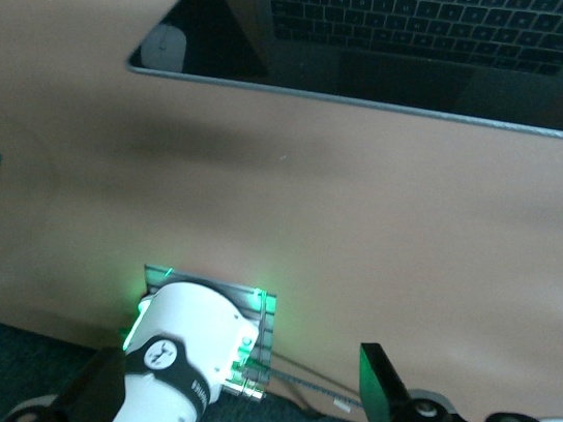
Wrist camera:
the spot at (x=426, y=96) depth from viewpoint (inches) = 14.1
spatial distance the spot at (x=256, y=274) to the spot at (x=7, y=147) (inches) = 14.4
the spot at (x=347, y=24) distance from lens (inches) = 13.4
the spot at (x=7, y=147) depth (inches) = 20.0
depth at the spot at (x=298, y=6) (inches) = 13.4
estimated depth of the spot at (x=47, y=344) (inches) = 29.8
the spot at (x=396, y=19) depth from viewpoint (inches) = 13.0
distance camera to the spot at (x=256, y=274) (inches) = 21.1
